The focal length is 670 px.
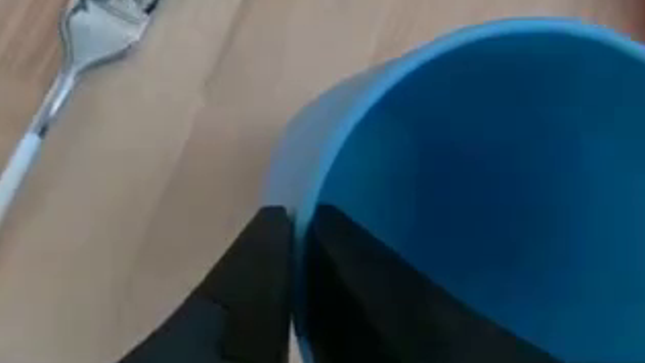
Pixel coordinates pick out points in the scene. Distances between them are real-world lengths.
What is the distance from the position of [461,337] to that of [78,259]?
155 millimetres

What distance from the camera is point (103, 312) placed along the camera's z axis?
197mm

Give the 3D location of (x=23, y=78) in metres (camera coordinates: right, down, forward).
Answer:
(-0.092, -0.031, 0.191)

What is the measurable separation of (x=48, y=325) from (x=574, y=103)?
0.505 ft

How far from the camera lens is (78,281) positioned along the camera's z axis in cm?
19.5

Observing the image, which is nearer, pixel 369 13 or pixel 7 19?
pixel 7 19

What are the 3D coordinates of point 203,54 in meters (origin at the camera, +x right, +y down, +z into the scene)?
(-0.039, -0.041, 0.209)

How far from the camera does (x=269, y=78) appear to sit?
0.216 m

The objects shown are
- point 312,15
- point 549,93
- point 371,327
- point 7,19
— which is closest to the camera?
point 371,327

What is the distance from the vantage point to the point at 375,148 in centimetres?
16.4

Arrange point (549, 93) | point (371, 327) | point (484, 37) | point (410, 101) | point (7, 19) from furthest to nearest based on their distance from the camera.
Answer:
1. point (7, 19)
2. point (410, 101)
3. point (549, 93)
4. point (484, 37)
5. point (371, 327)

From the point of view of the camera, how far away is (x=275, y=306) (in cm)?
7.1

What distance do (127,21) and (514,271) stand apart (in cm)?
13.3

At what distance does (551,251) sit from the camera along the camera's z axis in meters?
0.148

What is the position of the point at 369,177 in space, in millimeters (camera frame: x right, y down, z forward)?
(11, -1, 167)

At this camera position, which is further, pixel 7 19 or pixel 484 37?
pixel 7 19

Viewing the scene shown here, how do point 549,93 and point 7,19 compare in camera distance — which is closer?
point 549,93

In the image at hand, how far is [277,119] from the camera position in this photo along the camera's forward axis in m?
0.217

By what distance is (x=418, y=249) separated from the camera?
0.173m

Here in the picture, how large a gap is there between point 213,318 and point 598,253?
0.096 metres

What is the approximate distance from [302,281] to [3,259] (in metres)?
0.132

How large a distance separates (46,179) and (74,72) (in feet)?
0.112

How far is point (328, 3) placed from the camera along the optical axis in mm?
224
